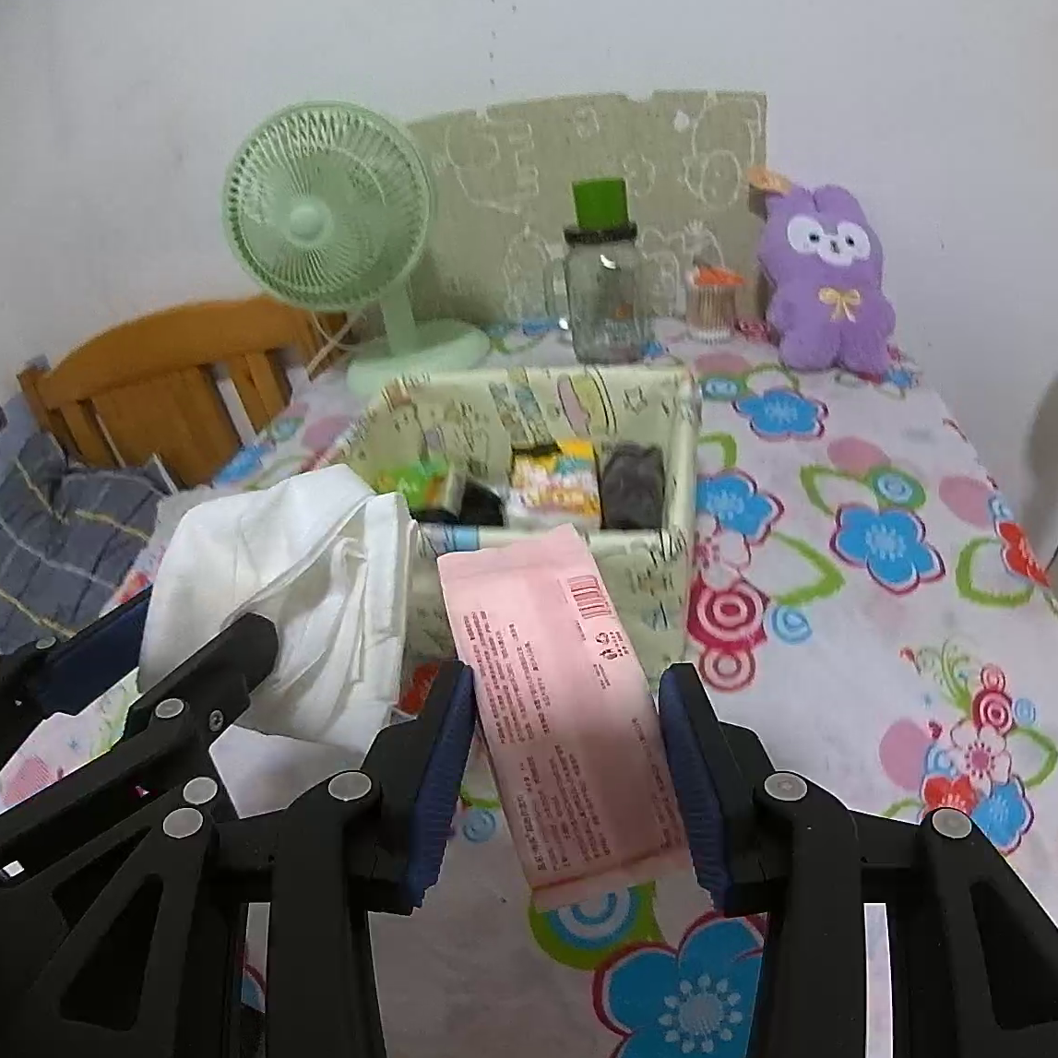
Operator: If someone behind the camera can't find the purple plush, should I say check to the left or right of the pink tissue pack?
Robot: right
Operator: Suppose this picture is shown in an ordinary, unmirrored preview. Does the pink tissue pack appear on the right or left side of the purple plush?
Robot: left
Operator: If a gripper can open just wide enough to grasp the purple plush, can it open wide enough to grasp the pink tissue pack?
Robot: yes
Operator: To make the pink tissue pack as far from the camera as the purple plush, which way would the pink tissue pack need to move, toward the camera or away from the camera?
Robot: away from the camera
Operator: In a smallest-to-largest lineup, would putting the purple plush before the pink tissue pack be a mistake?
Robot: yes
